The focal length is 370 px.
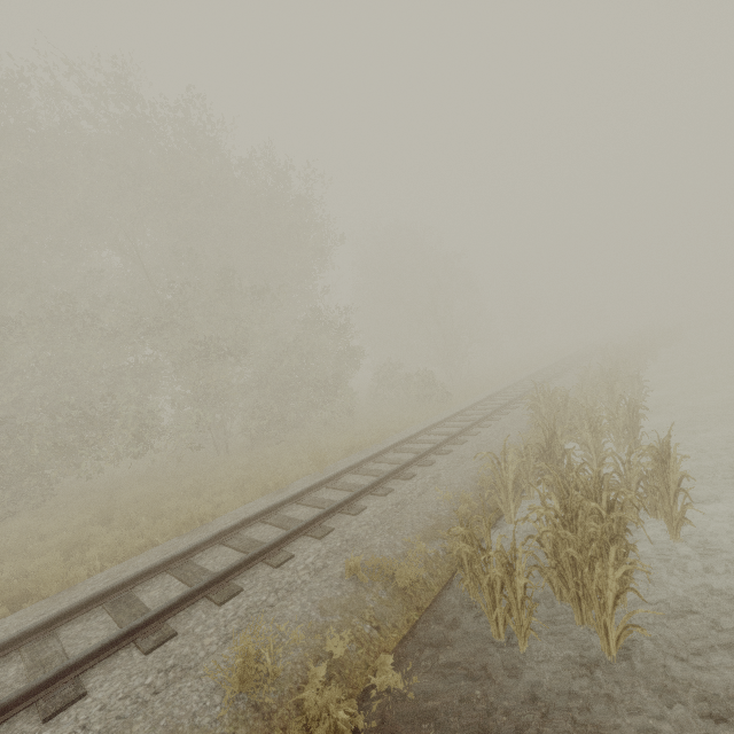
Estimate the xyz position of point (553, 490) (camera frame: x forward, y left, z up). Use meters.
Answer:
(8.44, -4.28, -2.83)

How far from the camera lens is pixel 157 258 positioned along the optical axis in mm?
18656

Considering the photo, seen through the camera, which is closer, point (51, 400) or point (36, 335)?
point (36, 335)

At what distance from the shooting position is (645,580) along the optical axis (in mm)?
5551

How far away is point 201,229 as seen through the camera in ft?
56.8

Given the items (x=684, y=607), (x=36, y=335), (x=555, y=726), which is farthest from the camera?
(x=36, y=335)

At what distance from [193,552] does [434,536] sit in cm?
463

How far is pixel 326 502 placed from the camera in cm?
848

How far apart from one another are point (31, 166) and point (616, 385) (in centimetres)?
2571

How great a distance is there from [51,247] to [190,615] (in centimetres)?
1798

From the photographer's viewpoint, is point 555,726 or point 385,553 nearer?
point 555,726

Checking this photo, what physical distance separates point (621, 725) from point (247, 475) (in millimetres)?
11162

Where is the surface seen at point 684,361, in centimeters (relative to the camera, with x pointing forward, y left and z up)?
(2503, -2163, 35)

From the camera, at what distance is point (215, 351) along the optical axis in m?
14.7

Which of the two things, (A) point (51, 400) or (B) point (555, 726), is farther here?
(A) point (51, 400)

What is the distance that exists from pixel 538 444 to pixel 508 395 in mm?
10416

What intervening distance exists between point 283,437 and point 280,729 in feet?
49.5

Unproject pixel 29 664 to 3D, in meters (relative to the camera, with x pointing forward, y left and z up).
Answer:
(4.78, 4.40, -3.87)

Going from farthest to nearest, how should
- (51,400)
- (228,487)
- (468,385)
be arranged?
(468,385) → (51,400) → (228,487)

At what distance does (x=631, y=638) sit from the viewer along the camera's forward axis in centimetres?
461

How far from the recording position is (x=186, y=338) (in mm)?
15375

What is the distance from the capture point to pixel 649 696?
3.88m

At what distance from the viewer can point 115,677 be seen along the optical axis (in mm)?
4379
